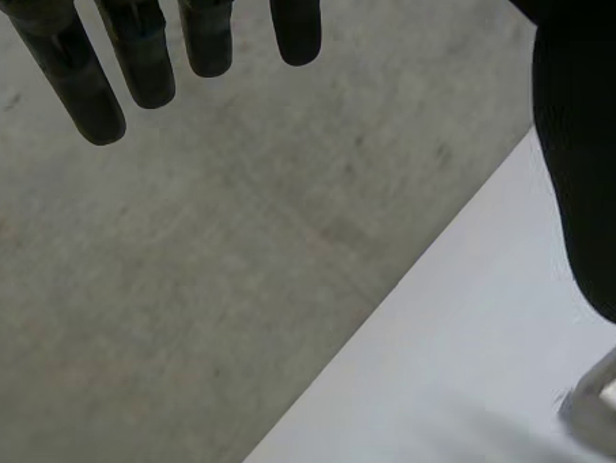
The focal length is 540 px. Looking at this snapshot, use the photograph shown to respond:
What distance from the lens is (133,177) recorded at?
2.121 ft

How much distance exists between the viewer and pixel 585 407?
0.970 feet

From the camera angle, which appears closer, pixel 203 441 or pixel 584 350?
pixel 584 350

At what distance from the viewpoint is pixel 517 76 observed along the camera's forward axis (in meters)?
0.769

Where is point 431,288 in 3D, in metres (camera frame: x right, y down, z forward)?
(0.142, 0.065, 0.608)

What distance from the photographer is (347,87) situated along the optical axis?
712mm

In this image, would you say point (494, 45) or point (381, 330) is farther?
point (494, 45)

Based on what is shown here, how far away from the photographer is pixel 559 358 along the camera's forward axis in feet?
1.143

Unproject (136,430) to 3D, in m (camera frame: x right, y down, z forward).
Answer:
(-0.209, 0.243, 0.637)

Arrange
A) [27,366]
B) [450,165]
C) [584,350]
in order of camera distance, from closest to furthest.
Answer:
[584,350] → [27,366] → [450,165]

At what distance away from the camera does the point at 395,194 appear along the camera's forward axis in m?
0.722

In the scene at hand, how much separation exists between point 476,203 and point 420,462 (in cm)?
41.5

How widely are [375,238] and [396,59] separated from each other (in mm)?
243

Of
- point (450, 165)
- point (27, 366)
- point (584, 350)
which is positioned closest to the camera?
point (584, 350)

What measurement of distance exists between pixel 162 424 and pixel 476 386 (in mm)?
413

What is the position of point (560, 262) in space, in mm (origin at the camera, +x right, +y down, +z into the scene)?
(208, 25, 435)

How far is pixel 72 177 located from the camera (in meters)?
0.631

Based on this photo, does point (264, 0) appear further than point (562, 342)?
Yes

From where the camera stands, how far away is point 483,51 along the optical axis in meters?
0.759

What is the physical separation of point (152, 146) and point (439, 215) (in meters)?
0.386

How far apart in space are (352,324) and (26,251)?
0.407m

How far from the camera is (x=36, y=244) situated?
619 millimetres

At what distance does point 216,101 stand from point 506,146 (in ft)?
1.335
